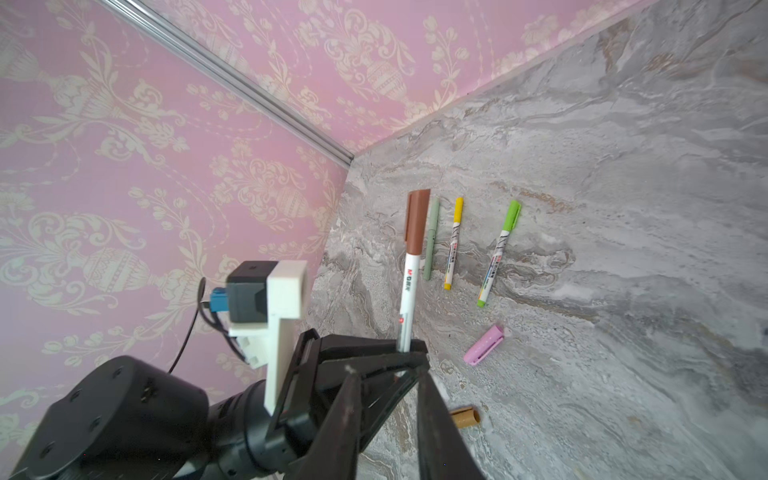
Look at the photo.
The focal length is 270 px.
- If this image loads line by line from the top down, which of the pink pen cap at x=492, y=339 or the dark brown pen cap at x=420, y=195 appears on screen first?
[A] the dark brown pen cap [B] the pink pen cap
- A
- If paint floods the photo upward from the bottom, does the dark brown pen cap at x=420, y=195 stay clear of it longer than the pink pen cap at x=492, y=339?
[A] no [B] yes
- B
